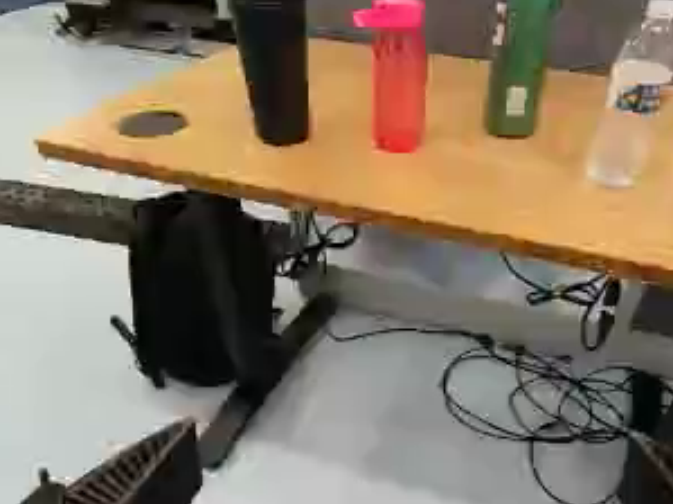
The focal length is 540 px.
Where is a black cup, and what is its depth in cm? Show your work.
Location: (266, 14)
Edges: (243, 68), (306, 66)
Size in the image = sqrt((306 - 243)^2 + (68 - 66)^2) = 63 px
Actual size ≈ 7.3 cm
Distance = focal length * actual size / size in the image = 540 * 7.3 / 63 = 62.6 cm
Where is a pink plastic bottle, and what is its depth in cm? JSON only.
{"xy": [397, 14], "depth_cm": 59.2}
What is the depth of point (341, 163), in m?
0.678
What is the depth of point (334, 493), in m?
1.091
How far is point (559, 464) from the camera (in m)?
1.141
